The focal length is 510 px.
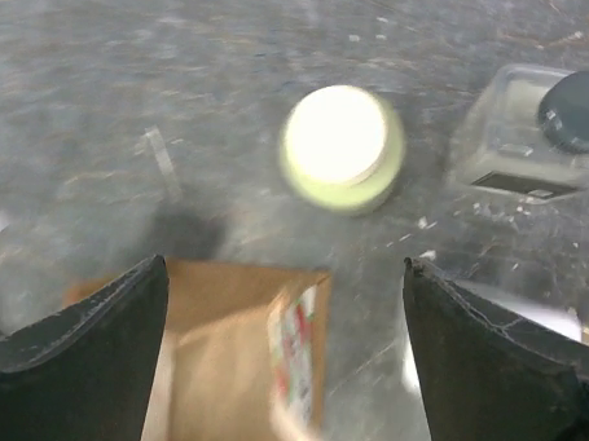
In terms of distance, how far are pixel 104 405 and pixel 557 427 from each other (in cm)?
7.9

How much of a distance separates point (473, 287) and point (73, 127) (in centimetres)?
36.4

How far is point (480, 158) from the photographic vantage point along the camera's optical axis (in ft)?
0.833

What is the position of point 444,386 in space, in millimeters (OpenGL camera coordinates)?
(33, -36, -111)

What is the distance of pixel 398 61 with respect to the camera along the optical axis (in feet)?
1.316

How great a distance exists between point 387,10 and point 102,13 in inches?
9.88

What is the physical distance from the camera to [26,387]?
0.230 feet

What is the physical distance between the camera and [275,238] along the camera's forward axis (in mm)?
412

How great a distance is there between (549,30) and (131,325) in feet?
1.288

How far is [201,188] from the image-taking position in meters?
0.424

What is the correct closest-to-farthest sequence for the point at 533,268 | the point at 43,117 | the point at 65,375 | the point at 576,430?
the point at 576,430 → the point at 65,375 → the point at 533,268 → the point at 43,117

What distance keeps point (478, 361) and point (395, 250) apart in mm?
306

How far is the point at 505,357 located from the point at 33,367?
7.3 cm

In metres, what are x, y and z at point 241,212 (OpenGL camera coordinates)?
(-0.044, 0.007, -0.418)

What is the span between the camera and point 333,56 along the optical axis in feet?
1.346

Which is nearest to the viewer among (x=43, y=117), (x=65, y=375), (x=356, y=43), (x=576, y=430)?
(x=576, y=430)

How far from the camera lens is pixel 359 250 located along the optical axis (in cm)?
40.0

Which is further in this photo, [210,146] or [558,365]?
[210,146]

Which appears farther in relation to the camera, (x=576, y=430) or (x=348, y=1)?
(x=348, y=1)

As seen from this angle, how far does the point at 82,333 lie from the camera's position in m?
0.091

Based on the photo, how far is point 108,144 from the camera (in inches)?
17.34

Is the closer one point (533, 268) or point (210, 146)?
point (533, 268)

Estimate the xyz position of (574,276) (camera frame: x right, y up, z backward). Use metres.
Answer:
(0.207, -0.041, -0.373)
